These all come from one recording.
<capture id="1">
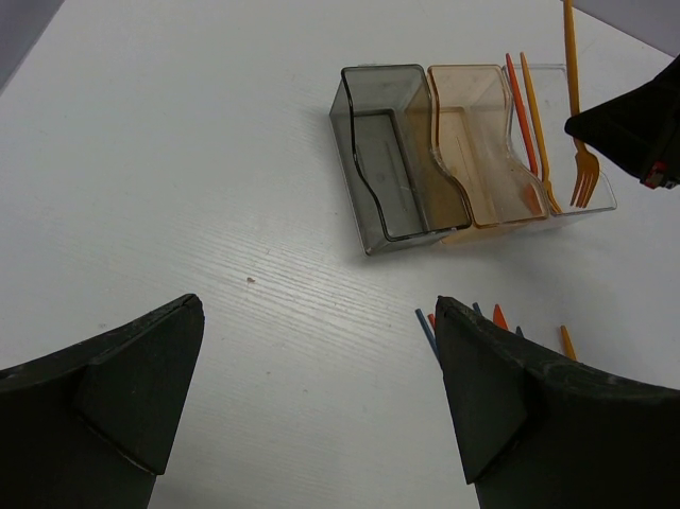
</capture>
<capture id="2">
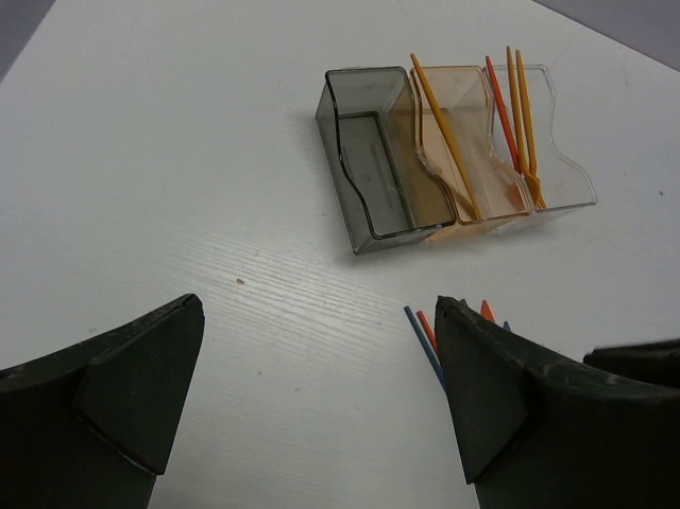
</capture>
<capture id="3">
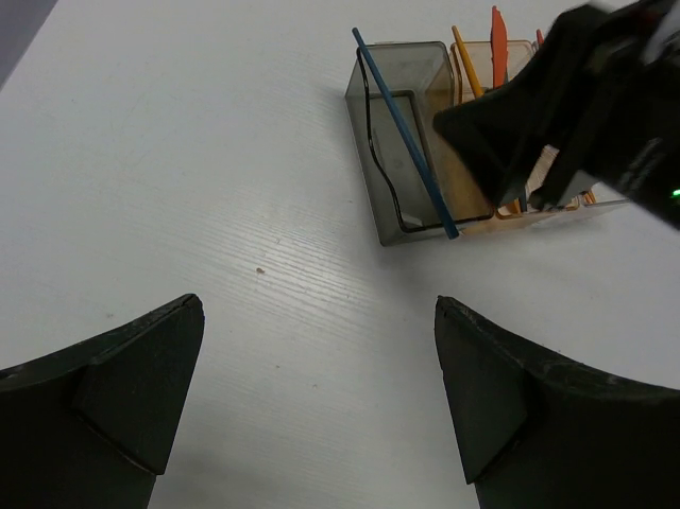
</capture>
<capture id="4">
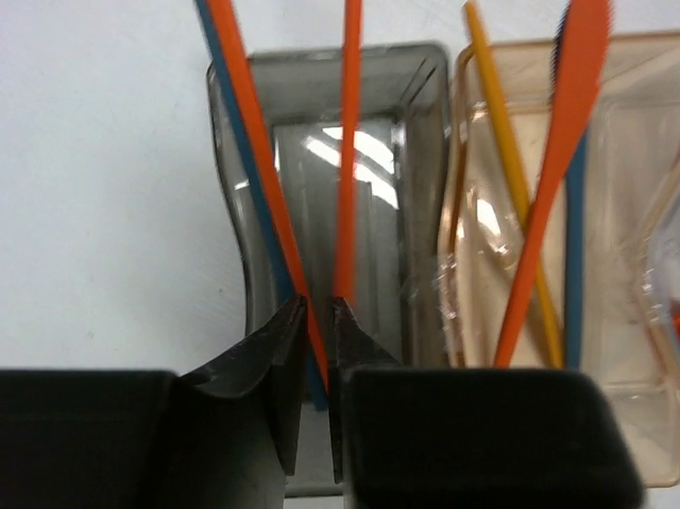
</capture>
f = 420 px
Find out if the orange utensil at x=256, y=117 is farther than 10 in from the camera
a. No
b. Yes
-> a
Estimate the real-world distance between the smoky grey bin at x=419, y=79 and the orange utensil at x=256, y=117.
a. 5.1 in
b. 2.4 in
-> b
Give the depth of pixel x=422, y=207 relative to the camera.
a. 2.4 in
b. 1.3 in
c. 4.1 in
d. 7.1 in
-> d
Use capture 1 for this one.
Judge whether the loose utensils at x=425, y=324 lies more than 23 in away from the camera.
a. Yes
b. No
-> b
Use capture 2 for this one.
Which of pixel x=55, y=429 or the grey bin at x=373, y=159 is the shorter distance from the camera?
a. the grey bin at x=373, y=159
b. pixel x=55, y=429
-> b
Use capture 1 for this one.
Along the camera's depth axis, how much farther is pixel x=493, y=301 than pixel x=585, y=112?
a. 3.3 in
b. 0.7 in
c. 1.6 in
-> a
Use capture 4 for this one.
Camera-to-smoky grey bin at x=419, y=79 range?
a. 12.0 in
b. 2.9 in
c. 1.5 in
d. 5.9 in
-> d
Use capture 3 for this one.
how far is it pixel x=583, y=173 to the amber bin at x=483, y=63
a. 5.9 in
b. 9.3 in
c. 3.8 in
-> b
